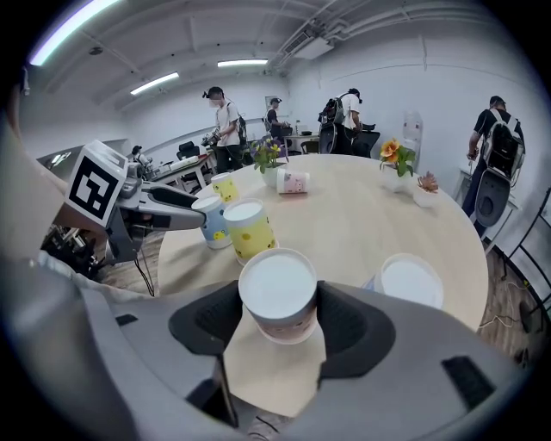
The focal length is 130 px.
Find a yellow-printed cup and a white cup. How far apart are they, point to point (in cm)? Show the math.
Yellow-printed cup: pixel (247, 222), depth ≈ 14.6 cm
White cup: pixel (278, 281), depth ≈ 8.1 cm
Difference across the image ≈ 5.1 cm
Depth difference = 14.6 - 8.1 = 6.5 cm
Total distance = sqrt(difference across the image^2 + depth difference^2) = sqrt(5.1^2 + 6.5^2) = 8.3 cm
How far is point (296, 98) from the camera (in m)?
3.35
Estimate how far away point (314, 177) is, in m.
0.45
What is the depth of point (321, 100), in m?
2.60
